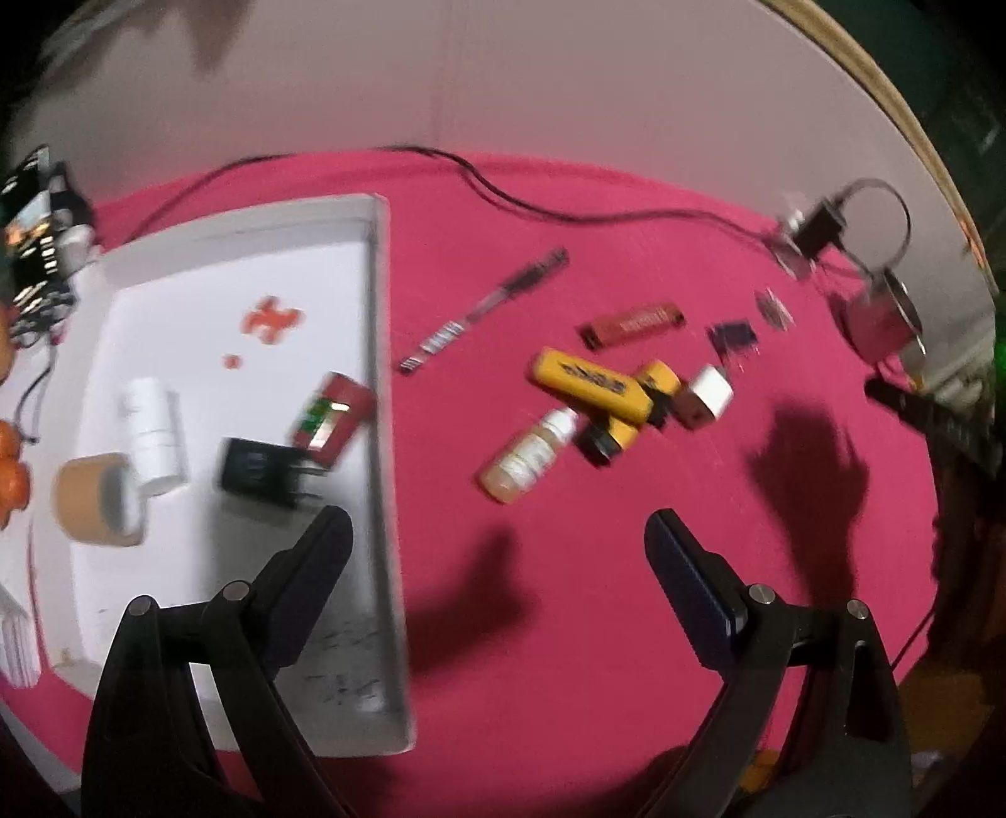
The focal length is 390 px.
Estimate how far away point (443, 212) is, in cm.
26.7
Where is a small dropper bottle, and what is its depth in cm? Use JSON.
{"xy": [532, 452], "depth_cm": 19.0}
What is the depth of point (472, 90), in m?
0.246
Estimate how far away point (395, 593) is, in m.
0.140
